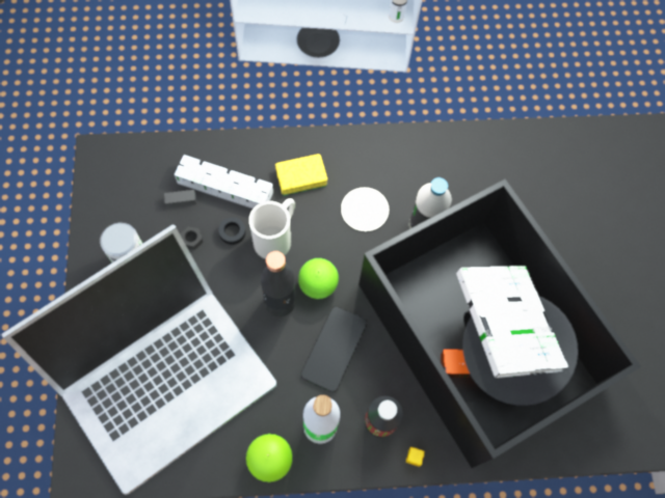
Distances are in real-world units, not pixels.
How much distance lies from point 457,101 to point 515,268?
1500 mm

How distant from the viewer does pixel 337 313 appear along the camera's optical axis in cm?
143.2

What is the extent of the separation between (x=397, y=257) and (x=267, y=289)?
10.32 inches

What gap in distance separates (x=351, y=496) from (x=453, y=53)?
1.635m

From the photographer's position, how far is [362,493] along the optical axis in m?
2.223

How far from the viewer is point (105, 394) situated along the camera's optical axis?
135.8 cm

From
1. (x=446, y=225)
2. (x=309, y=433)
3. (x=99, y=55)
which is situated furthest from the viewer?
(x=99, y=55)

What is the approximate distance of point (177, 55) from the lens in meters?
2.768

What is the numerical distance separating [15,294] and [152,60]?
97.7cm

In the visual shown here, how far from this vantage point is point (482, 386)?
131.7 centimetres

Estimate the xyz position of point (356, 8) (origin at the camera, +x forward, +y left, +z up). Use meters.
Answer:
(2.596, -0.085, 0.835)

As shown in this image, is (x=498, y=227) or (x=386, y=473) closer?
(x=386, y=473)

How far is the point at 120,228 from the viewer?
1.360 m

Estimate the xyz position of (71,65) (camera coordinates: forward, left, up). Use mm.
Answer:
(2737, 957, 671)

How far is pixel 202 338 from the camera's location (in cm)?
140.1

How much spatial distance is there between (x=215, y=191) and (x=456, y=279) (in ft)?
1.677

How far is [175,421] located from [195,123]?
1535mm

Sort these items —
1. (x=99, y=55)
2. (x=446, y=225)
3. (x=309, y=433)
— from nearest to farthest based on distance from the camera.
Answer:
(x=309, y=433) < (x=446, y=225) < (x=99, y=55)

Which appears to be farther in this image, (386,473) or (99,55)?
(99,55)

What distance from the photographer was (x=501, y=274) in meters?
1.335

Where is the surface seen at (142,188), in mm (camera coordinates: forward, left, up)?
(1526, 387, 124)

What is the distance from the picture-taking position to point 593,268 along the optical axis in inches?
58.76
